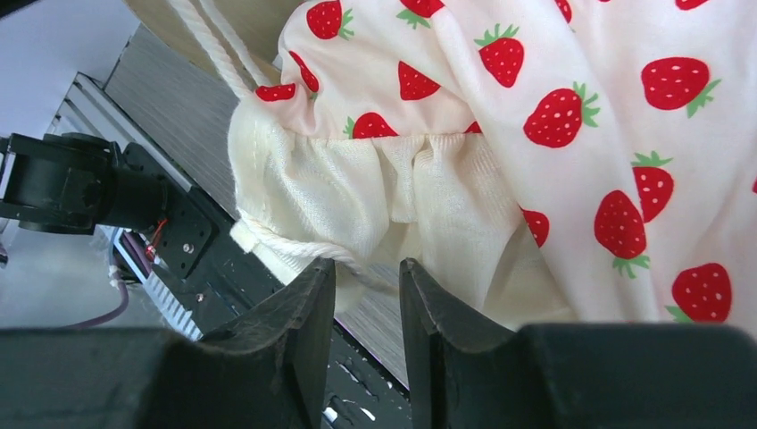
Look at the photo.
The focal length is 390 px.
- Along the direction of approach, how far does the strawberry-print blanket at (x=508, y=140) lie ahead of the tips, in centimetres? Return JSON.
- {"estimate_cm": 1.0}
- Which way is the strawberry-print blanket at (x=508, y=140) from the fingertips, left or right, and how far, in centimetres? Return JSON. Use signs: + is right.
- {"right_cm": 4.3}
